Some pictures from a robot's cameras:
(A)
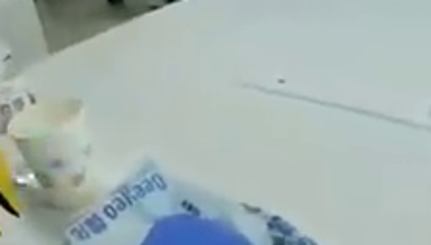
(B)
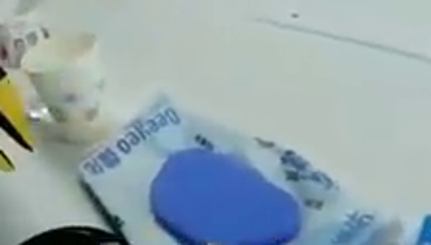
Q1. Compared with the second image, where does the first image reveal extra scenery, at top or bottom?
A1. top

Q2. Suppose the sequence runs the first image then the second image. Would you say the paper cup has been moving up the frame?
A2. yes

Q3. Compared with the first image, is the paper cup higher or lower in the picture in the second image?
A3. higher

